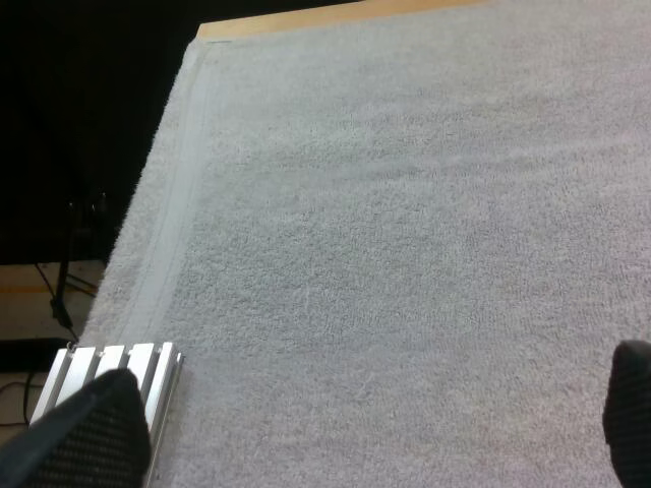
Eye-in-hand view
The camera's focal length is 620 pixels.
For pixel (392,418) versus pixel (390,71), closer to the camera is pixel (392,418).
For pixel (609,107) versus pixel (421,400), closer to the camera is pixel (421,400).
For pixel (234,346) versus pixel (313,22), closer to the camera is pixel (234,346).
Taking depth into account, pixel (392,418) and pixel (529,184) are 0.15 m apart.
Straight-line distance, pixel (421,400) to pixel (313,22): 0.33 m.
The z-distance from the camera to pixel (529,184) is 0.33 m.
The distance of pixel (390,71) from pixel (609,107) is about 0.14 m.
